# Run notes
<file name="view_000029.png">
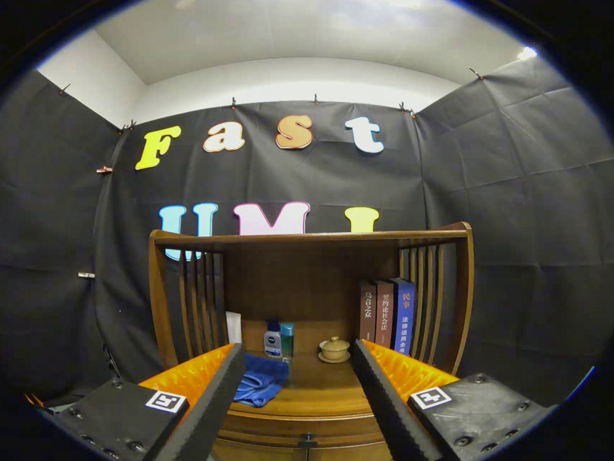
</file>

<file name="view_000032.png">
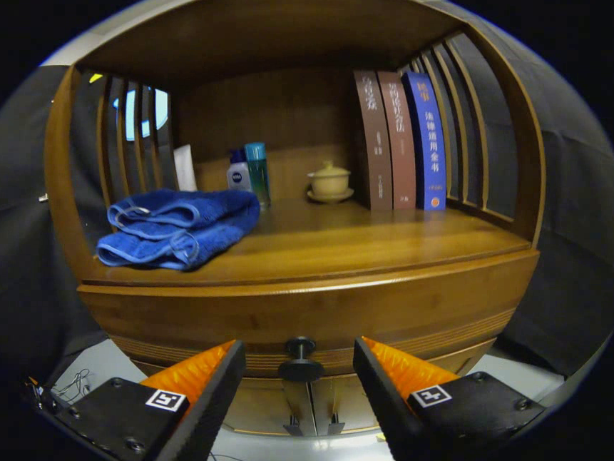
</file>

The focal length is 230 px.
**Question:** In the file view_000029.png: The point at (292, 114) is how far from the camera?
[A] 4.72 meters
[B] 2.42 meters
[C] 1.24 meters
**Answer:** C

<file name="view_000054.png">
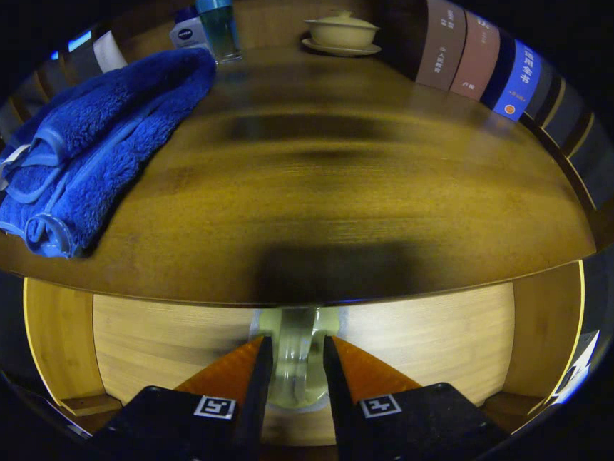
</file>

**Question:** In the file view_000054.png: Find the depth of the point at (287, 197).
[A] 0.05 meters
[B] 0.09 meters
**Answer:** B

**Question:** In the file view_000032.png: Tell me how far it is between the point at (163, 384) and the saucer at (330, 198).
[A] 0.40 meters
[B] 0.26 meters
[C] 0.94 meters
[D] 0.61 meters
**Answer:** A

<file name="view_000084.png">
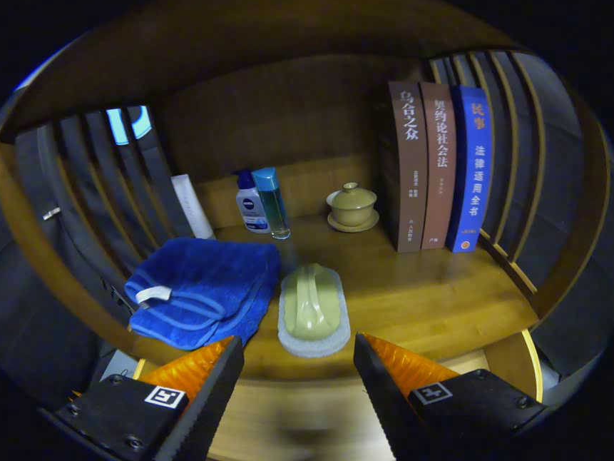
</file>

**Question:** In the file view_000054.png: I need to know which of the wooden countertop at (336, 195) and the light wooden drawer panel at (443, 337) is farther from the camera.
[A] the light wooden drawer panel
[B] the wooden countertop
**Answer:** A

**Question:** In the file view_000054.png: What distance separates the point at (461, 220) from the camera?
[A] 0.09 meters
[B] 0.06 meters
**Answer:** A

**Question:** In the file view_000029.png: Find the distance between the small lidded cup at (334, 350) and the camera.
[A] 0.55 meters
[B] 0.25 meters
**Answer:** A

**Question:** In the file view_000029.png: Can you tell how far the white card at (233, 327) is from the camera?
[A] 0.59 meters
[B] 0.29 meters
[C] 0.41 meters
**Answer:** A

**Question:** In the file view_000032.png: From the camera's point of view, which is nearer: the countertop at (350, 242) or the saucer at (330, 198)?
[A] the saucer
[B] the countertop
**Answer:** B

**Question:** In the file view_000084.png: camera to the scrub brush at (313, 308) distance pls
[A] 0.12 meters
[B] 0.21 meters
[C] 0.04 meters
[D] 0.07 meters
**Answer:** B

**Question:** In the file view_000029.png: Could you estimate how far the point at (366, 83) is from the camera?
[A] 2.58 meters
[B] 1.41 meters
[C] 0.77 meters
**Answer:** B

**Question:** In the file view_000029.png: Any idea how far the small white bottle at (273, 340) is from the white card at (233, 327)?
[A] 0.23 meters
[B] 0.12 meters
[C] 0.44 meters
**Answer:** B

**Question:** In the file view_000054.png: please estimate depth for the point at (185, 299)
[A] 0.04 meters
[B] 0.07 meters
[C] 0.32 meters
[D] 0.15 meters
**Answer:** B

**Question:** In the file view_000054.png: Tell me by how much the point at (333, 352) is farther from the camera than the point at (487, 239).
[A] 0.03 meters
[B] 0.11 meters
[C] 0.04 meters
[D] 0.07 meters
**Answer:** A

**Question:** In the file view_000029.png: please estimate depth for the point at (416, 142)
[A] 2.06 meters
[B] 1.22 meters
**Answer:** B

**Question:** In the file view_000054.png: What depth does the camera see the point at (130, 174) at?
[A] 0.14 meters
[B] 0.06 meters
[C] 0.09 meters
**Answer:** C

